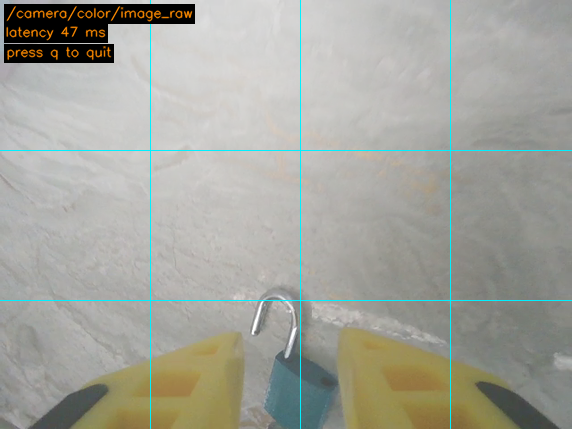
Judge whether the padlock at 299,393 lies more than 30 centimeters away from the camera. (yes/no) no
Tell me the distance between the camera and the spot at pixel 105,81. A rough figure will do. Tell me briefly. Looks like 16 centimeters.
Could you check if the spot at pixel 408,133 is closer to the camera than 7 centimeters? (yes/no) no
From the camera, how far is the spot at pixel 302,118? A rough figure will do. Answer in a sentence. That's 12 centimeters.
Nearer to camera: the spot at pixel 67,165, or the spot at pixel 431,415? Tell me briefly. Looks like the spot at pixel 431,415.
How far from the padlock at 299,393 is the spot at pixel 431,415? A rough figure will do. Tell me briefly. Looks like 8 centimeters.
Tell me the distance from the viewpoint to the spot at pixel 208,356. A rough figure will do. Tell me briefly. Maybe 8 centimeters.
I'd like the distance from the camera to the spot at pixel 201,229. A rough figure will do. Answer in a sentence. That's 15 centimeters.
